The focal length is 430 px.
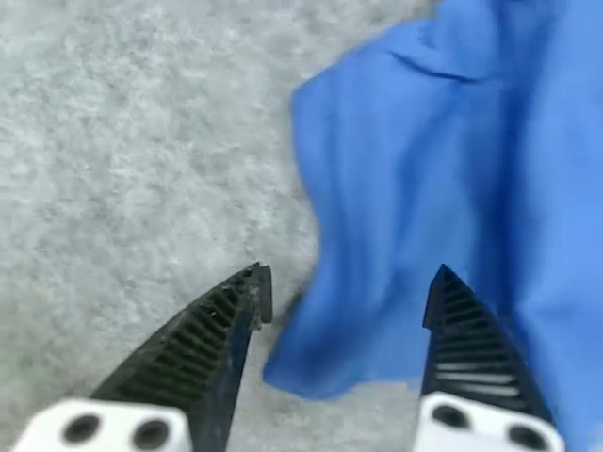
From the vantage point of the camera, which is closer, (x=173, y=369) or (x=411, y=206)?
(x=173, y=369)

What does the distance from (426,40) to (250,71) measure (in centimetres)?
4.5

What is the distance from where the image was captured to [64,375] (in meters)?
0.148

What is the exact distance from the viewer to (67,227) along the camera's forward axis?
126 mm

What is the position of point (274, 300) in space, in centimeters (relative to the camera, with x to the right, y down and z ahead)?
(-0.7, 2.7, 14.3)

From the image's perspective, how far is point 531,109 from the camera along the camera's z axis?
4.34 inches

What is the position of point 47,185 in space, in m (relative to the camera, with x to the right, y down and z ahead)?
(-0.069, -0.010, 0.120)

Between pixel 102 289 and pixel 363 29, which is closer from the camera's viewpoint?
pixel 363 29

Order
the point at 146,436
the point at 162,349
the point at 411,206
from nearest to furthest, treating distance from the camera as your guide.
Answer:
the point at 146,436, the point at 162,349, the point at 411,206

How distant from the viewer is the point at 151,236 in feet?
0.425

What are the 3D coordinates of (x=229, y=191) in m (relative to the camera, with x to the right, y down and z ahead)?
(-0.020, -0.008, 0.125)

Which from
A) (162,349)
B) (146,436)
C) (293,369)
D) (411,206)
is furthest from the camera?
(293,369)

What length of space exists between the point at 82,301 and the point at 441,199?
0.378ft

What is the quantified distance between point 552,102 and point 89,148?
121 mm

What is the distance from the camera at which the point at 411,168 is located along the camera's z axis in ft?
0.389

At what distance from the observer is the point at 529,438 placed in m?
0.071

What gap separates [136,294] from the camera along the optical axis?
138mm

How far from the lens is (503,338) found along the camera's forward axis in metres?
0.095

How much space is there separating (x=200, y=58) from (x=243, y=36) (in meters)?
0.012

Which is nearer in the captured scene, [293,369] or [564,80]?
[564,80]

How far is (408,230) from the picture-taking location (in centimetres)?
12.5

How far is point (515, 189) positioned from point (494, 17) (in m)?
0.044

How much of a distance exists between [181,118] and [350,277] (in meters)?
0.068
